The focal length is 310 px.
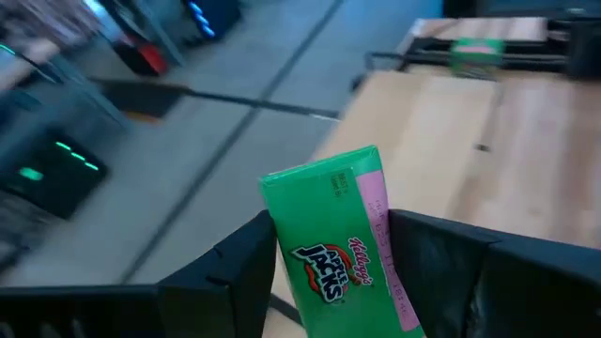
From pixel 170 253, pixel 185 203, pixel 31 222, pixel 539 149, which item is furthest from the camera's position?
pixel 31 222

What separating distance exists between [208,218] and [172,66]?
7.414 ft

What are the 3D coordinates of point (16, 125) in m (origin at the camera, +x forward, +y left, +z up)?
(1.895, 1.808, 0.296)

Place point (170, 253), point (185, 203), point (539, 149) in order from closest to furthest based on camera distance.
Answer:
point (539, 149) → point (170, 253) → point (185, 203)

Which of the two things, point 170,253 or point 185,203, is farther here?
point 185,203

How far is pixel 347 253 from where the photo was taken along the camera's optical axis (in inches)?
3.92

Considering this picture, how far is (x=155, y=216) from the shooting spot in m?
1.884

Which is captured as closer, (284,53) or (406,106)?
(406,106)

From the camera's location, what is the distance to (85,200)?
6.977ft

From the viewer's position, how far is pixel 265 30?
3155 millimetres

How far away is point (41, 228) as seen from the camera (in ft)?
6.960

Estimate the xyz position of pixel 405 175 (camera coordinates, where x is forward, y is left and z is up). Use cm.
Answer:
(38.6, -12.9, -0.4)

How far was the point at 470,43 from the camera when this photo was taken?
0.535 metres

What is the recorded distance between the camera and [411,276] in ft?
0.302

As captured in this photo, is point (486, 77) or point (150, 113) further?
point (150, 113)

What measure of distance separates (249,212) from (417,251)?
1645 millimetres

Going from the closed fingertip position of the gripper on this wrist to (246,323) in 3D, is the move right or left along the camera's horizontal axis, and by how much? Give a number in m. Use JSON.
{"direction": "left", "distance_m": 0.024}

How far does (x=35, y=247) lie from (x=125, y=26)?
205.5cm

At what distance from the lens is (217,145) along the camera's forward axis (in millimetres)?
2149

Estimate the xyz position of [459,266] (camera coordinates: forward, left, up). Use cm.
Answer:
(6.9, -3.6, -2.1)

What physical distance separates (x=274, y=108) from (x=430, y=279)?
220.8 centimetres

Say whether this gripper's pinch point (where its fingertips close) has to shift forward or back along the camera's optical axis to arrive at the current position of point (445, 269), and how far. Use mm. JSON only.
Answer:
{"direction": "back", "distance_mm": 36}

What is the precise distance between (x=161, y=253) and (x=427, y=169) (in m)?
1.680

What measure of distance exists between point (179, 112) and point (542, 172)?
2.607 metres

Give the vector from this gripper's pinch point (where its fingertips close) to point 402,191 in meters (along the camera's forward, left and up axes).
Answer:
(0.264, -0.112, -0.004)

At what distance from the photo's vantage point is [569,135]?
20.01 inches

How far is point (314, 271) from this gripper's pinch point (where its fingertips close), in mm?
18
